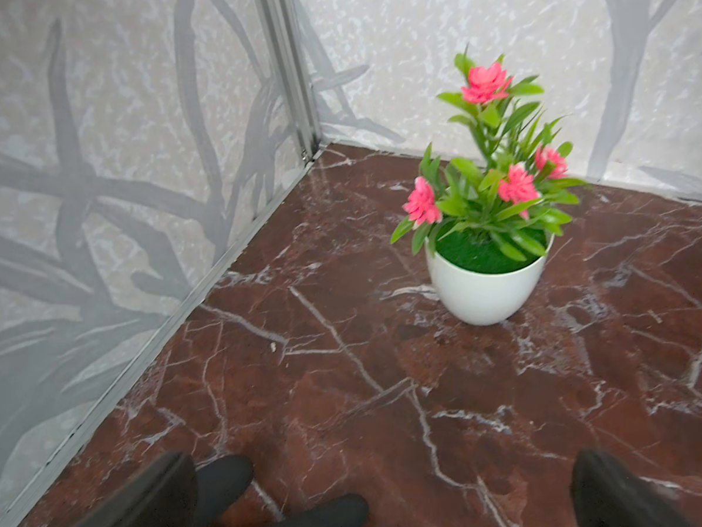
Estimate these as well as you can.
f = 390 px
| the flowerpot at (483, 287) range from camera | 27.2 cm |
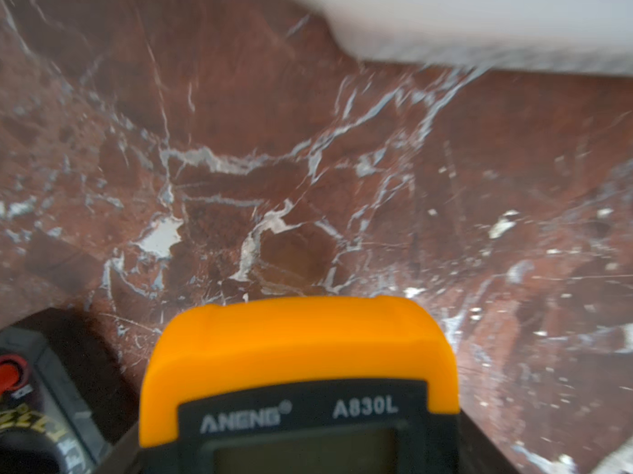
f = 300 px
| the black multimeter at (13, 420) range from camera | 11.0 cm |
